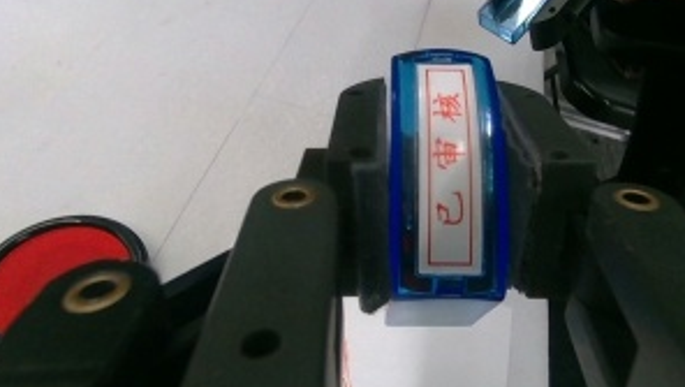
Which one is more in the foreground, the blue plastic rectangular stamp at [447, 177] or the point at [227, 235]? Tell me briefly. The blue plastic rectangular stamp at [447, 177] is the nearer one.
Which one is more in the foreground, the point at [424, 214] or the point at [619, 221]? Tell me briefly. The point at [619, 221] is the nearer one.
Which one is more in the foreground, the point at [239, 170] or the point at [459, 239]? Tell me briefly. The point at [459, 239] is the nearer one.
Which one is more in the foreground, the point at [102, 283] or the point at [200, 184]? Tell me briefly. The point at [102, 283] is the nearer one.
I want to know how far the point at [200, 184] is from the blue plastic rectangular stamp at [447, 177]. Tell me briefly. It comes to 21.6 cm.
Measure how far the point at [619, 221] and the point at [227, 235] are from each other. Tell me briefly. About 22.3 cm.
